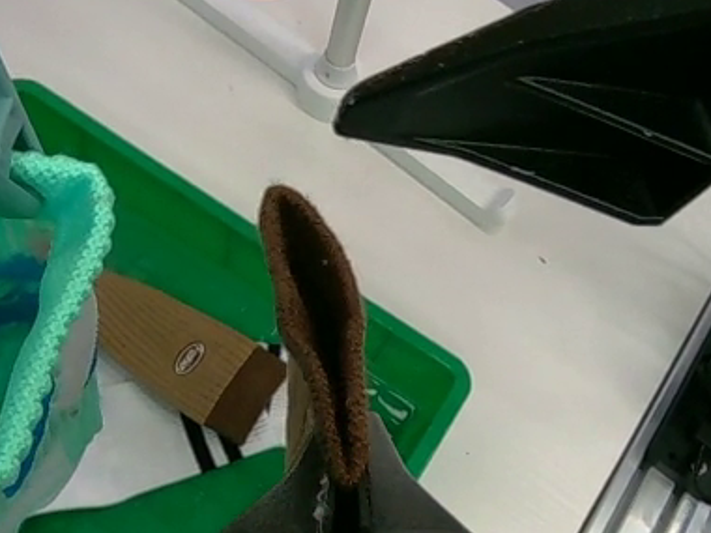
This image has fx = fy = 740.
### Can you see the brown sock? Answer yes or no.
yes

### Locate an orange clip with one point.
I can't spot any orange clip.

### Please tell me the depth of the spot at (105, 273) as seen from the camera. Reply in plain English.
The distance from the camera to the spot at (105, 273) is 48.9 centimeters.

